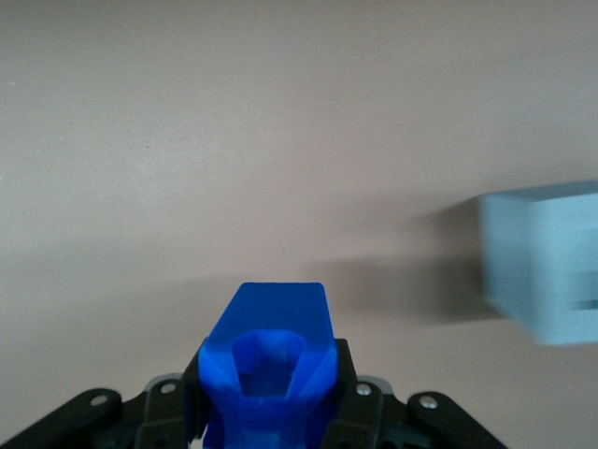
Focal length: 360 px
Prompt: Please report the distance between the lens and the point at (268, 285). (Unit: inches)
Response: approx. 7.1in

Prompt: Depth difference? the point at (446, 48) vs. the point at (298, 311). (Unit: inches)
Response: approx. 4.7in

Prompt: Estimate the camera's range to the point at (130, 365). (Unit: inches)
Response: approx. 12.5in

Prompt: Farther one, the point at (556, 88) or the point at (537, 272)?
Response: the point at (556, 88)

